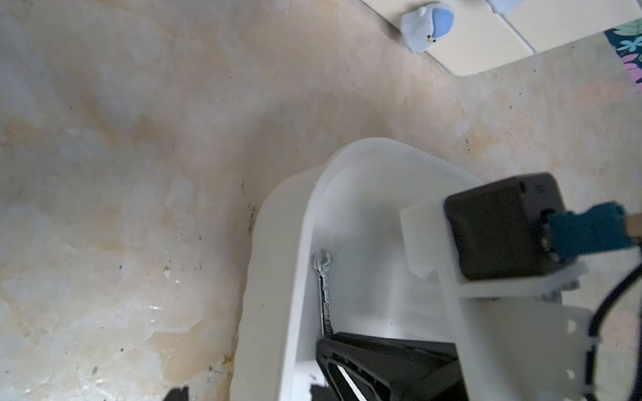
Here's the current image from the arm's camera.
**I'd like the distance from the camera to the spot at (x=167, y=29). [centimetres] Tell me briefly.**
I'd say 16.1cm.

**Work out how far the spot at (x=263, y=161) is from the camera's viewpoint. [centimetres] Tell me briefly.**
It's about 19.6cm away.

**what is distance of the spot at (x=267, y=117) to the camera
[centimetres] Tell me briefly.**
The depth is 19.8cm.

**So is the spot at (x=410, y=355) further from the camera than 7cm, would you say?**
yes

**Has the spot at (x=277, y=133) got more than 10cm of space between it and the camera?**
yes

